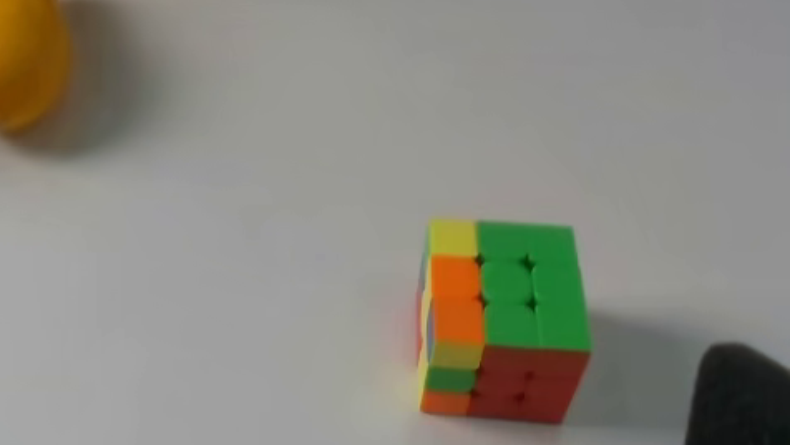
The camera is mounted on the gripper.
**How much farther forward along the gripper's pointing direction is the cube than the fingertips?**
17.0 cm

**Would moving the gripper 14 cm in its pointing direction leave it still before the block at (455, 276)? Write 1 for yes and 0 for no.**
1

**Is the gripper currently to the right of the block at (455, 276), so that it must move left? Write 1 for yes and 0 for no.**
0

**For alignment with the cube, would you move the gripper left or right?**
Right

